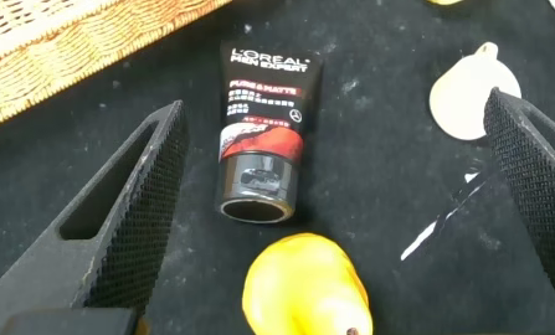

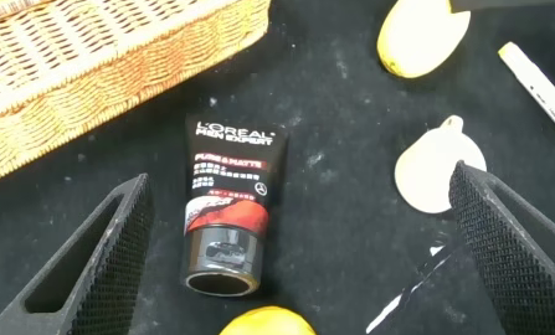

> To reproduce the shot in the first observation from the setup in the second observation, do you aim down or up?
down
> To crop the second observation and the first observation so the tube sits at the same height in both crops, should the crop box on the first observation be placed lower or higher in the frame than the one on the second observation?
higher
